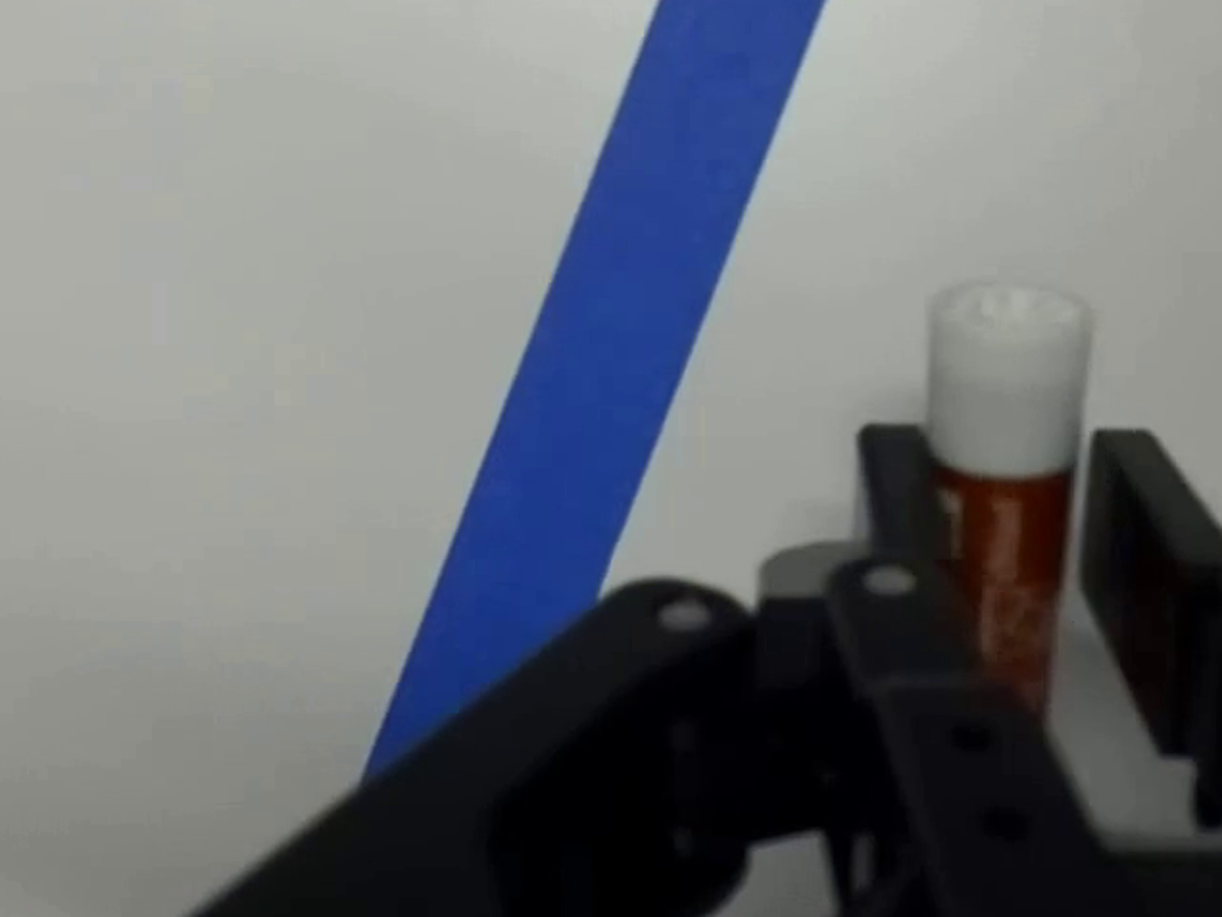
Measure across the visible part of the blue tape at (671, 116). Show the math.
True span: about 2.3 cm
Edges: (586, 191), (730, 246)
Span in the image = sqrt((730 - 586)^2 + (246 - 191)^2) = 154 px
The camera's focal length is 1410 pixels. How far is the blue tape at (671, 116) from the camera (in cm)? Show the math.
Depth = focal length * true span / span in the image = 1410 * 2.3 / 154 = 21.1 cm
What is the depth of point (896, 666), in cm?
11.1
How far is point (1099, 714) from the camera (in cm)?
20.6
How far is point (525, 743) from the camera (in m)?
0.104
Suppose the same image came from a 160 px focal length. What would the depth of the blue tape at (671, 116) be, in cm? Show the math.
Depth = focal length * true span / span in the image = 160 * 2.3 / 154 = 2.4 cm
